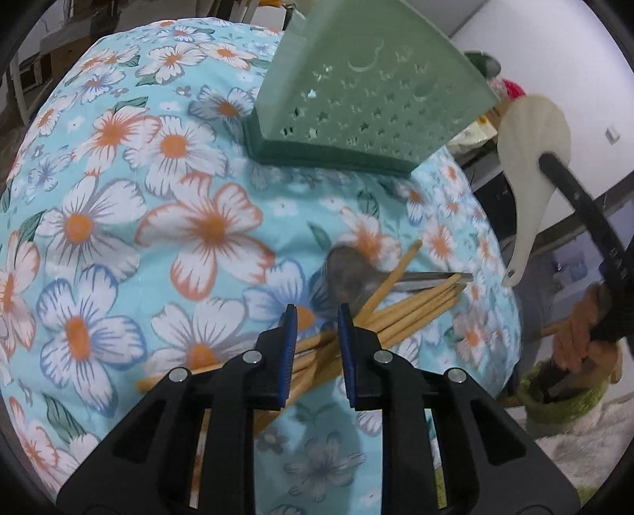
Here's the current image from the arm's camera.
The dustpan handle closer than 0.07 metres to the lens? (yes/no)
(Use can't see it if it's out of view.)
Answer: can't see it
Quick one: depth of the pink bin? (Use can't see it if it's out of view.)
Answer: can't see it
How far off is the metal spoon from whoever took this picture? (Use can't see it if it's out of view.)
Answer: 0.15 metres
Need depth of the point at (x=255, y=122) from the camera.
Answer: 0.16 metres
